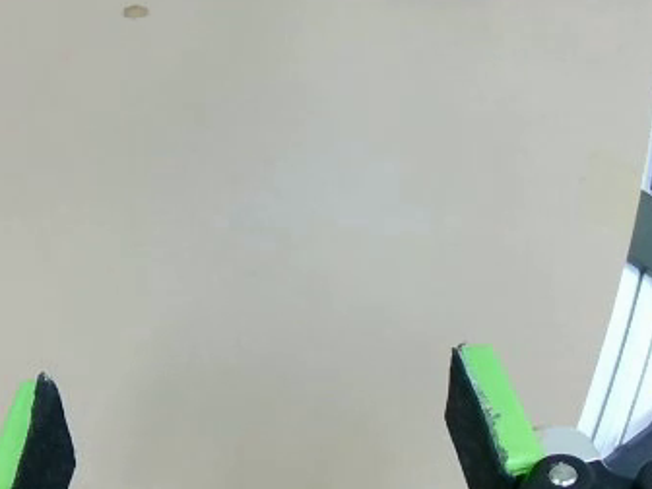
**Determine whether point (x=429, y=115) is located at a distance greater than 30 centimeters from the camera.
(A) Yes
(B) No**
(A) Yes

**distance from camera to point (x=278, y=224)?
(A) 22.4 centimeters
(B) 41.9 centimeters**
(B) 41.9 centimeters

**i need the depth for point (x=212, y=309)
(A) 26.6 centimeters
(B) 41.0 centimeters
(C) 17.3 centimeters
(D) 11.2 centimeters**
(B) 41.0 centimeters

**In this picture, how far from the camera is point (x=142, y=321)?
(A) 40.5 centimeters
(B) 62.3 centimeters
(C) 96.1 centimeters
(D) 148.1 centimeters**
(A) 40.5 centimeters

